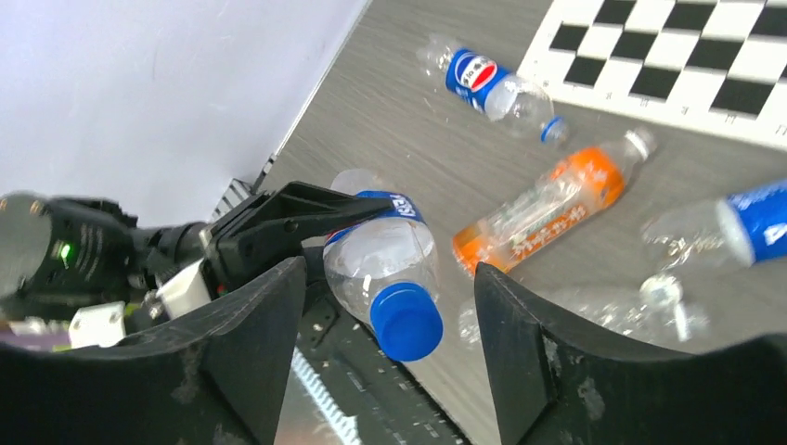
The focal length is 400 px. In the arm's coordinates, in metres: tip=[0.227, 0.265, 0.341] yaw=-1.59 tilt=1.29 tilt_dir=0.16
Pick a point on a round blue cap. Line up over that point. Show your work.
Round blue cap: at (403, 312)
Where the gripper would land: (562, 334)
Gap right in the picture ≈ -0.009 m
Gap up in the picture ≈ -0.012 m (measured parallel to the ground, though from here the point appears above the landing spot)
Picture right, in the arm's axes = (cos(yaw), sin(yaw)) = (cos(-1.59), sin(-1.59)) = (-0.019, -1.000)
Picture up, in the arm's axes = (-sin(yaw), cos(yaw)) = (1.000, -0.019)
Move = gap right × picture right + gap up × picture up = -0.009 × (-0.019, -1.000) + (-0.012) × (1.000, -0.019) = (-0.012, 0.009) m
Target = tip + move = (0.227, 0.265) + (-0.012, 0.009) = (0.215, 0.274) m
Length of the move = √((-0.012)² + 0.009²) = 0.015 m
Lined up to begin with (within 0.02 m)? 0.015 < 0.02, so yes
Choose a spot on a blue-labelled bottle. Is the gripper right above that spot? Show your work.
Blue-labelled bottle: at (498, 93)
Where the gripper would land: (562, 334)
Gap right in the picture ≈ -0.020 m
Gap up in the picture ≈ 0.260 m
Picture right, in the arm's axes = (cos(yaw), sin(yaw)) = (cos(-1.59), sin(-1.59)) = (-0.019, -1.000)
Picture up, in the arm's axes = (-sin(yaw), cos(yaw)) = (1.000, -0.019)
Move = gap right × picture right + gap up × picture up = -0.020 × (-0.019, -1.000) + 0.260 × (1.000, -0.019) = (0.260, 0.015) m
Target = tip + move = (0.227, 0.265) + (0.260, 0.015) = (0.487, 0.280) m
Length of the move = √(0.260² + 0.015²) = 0.260 m
Lined up (within 0.02 m)? 0.260 ≥ 0.02, so no
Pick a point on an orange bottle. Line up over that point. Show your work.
Orange bottle: at (583, 185)
Where the gripper would land: (562, 334)
Gap right in the picture ≈ 0.049 m
Gap up in the picture ≈ 0.126 m
Picture right, in the arm's axes = (cos(yaw), sin(yaw)) = (cos(-1.59), sin(-1.59)) = (-0.019, -1.000)
Picture up, in the arm's axes = (-sin(yaw), cos(yaw)) = (1.000, -0.019)
Move = gap right × picture right + gap up × picture up = 0.049 × (-0.019, -1.000) + 0.126 × (1.000, -0.019) = (0.125, -0.051) m
Target = tip + move = (0.227, 0.265) + (0.125, -0.051) = (0.352, 0.214) m
Length of the move = √(0.125² + (-0.051)²) = 0.135 m
Lined up to begin with (within 0.02 m)? 0.135 ≥ 0.02, so no
